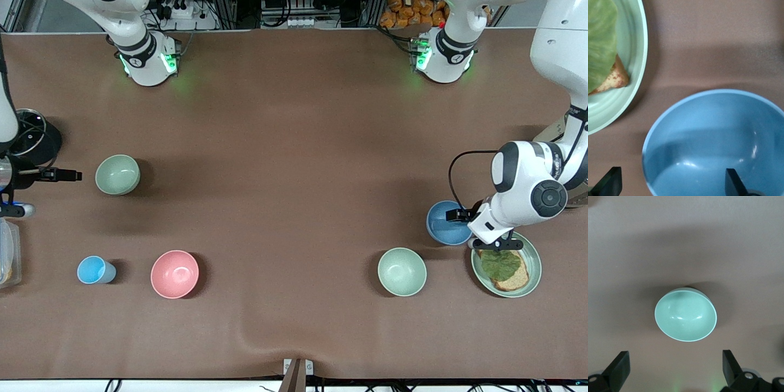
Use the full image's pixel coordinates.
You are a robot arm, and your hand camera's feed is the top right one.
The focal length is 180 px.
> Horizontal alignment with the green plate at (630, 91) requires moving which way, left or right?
Aligning the TCP with the green plate at (630, 91) requires a shift to the left.
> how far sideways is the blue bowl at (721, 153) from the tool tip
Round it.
Measured left/right from the fingertips, the blue bowl at (721, 153) sits 5 cm right.
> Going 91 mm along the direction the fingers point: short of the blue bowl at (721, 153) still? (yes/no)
no
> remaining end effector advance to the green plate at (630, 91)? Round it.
Along the tool axis, the green plate at (630, 91) sits beyond the tool tip by 1 cm.
